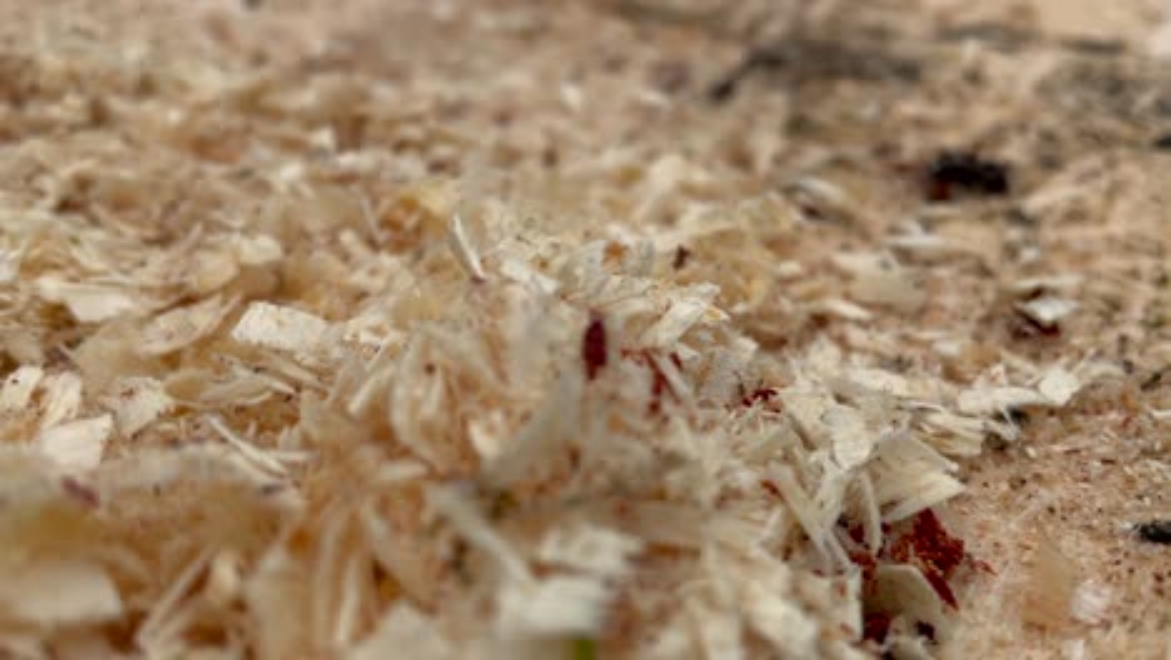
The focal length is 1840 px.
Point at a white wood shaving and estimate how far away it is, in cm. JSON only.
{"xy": [183, 326], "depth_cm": 21.0}
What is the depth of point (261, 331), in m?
0.197
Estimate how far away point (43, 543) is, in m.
0.163
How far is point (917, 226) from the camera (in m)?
0.256
